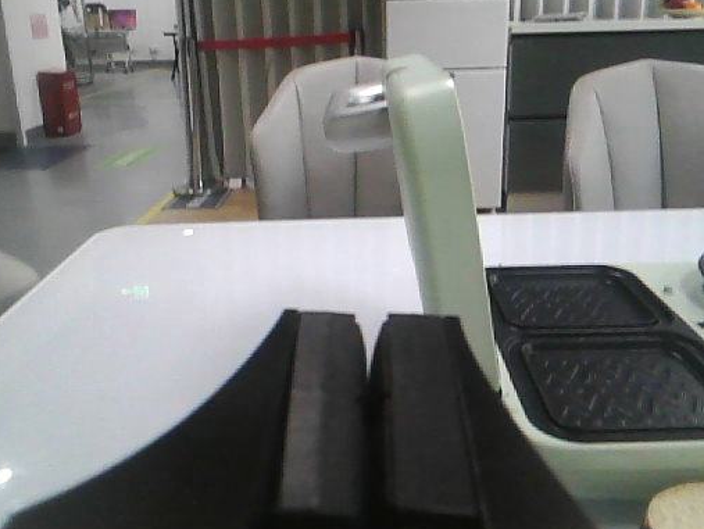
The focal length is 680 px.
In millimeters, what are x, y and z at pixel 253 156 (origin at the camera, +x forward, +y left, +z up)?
(1488, 216, 237)

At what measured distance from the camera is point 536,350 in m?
0.467

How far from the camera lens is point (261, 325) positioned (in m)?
0.643

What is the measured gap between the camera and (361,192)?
5.205ft

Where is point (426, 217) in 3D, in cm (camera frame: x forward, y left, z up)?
(32.1, -3.5, 2.2)

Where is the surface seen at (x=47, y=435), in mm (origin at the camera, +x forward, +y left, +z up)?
(496, 210, -117)

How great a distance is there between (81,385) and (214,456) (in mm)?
523

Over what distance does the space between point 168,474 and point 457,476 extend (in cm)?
3.0

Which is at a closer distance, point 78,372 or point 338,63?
point 78,372

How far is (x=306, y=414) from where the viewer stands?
8.8 cm

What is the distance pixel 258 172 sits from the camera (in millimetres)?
1492

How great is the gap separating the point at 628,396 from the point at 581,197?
90.2 centimetres

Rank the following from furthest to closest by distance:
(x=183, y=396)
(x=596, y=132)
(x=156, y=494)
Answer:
(x=596, y=132) > (x=183, y=396) > (x=156, y=494)

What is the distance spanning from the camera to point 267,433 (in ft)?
0.268

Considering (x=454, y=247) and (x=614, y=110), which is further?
(x=614, y=110)

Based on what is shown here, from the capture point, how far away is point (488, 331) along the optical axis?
0.340m

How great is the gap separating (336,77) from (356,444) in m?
1.526

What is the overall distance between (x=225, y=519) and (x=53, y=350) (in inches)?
23.67

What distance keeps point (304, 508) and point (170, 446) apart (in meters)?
0.017

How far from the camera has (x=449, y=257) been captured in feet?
1.072

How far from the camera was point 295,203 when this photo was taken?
1560mm

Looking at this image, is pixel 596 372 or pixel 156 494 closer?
pixel 156 494

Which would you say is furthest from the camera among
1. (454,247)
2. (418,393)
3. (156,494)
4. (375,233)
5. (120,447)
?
(375,233)
